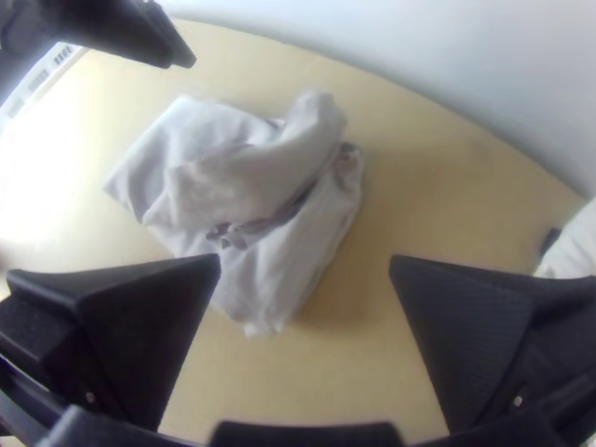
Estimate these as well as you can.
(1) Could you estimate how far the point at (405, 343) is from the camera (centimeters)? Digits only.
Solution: 25.0
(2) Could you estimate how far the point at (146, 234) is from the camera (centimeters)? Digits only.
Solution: 30.4
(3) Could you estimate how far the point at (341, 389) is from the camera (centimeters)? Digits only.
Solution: 23.9
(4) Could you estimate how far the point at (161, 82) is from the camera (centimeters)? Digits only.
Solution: 39.4
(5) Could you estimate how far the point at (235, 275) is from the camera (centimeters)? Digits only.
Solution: 22.4
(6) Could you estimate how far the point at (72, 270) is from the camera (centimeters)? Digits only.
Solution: 29.3
